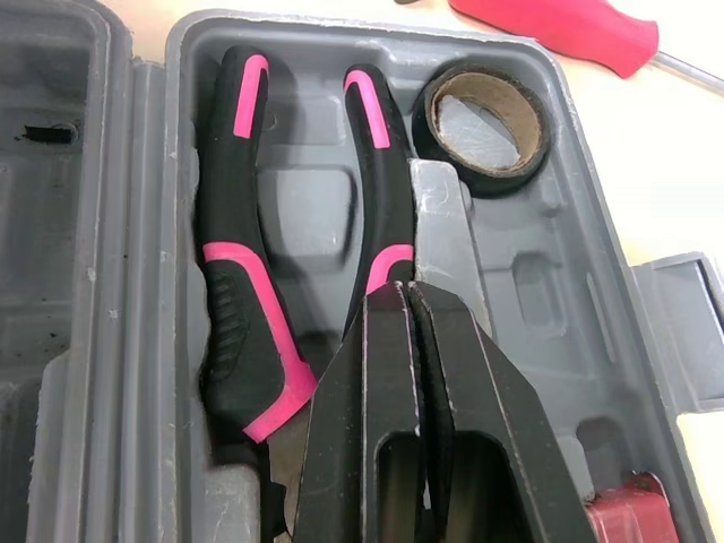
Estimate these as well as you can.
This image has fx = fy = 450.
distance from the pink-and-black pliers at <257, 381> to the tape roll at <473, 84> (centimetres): 10.4
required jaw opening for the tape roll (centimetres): 4.0
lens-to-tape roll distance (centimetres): 13.1
